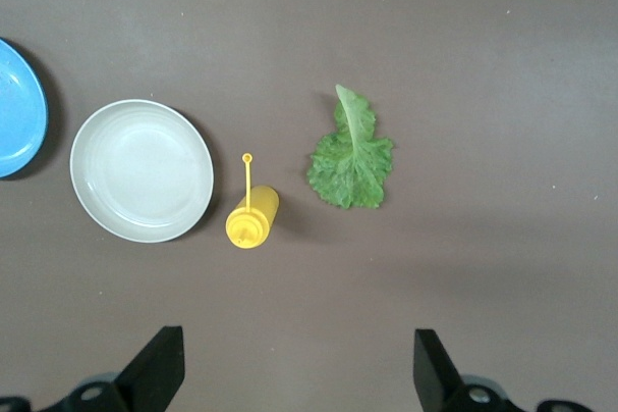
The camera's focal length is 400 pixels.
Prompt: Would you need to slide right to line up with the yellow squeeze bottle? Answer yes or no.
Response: No.

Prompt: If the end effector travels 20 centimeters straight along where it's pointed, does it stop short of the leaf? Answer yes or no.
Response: Yes.

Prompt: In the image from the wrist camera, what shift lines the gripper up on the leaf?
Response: Jog 4.4 centimeters to the right and 4.9 centimeters up.

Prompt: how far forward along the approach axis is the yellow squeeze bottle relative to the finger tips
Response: 26.1 centimeters ahead.

